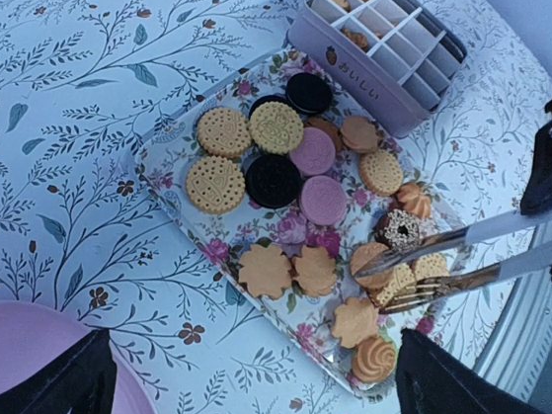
To reach the pink plate at pixel (1, 342), which way would the brown cookie at pixel (264, 273) need to slide across the image, right or left?

left

Which way, left or right, should the pink plate at pixel (1, 342) be dragged across the image to reach the tan round cookie at pixel (215, 187)?

right

In the camera image, which side of the floral tray at pixel (222, 236) is the gripper on: left or right?

right

After the gripper moves 6 cm in its pointing direction, are the fingertips beyond the point level with the brown cookie at pixel (264, 273)?

no

